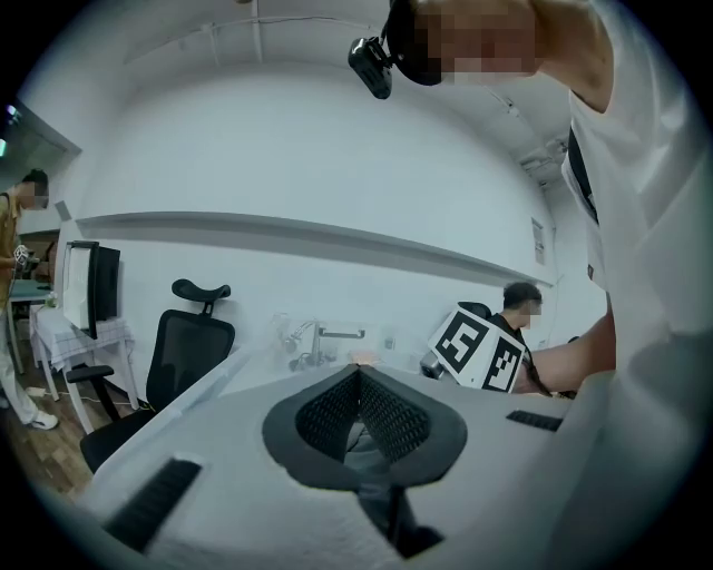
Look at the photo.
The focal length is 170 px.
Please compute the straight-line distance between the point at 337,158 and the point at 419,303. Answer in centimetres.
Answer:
about 107.0 centimetres
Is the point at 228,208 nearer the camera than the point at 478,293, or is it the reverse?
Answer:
the point at 228,208
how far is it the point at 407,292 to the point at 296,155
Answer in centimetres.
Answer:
about 108.9 centimetres
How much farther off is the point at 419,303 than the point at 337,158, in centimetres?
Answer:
about 28.0 centimetres
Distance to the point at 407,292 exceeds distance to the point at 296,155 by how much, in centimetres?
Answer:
about 31.6 centimetres
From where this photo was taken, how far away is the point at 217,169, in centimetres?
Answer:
about 68.0 centimetres
